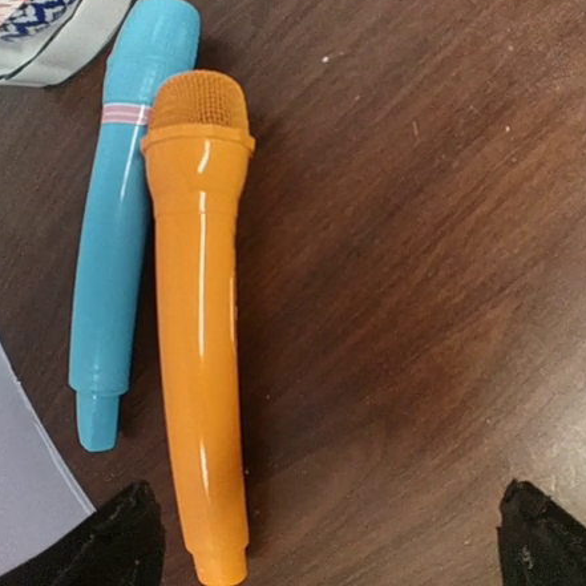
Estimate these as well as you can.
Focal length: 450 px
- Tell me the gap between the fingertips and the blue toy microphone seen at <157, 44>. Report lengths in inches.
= 8.0
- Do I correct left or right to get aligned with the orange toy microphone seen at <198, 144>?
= left
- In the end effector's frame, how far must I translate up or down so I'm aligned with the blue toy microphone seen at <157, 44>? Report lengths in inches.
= up: 4.5
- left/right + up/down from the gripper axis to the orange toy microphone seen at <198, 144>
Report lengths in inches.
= left: 2.1, up: 2.7
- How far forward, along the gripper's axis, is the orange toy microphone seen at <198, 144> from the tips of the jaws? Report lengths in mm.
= 108
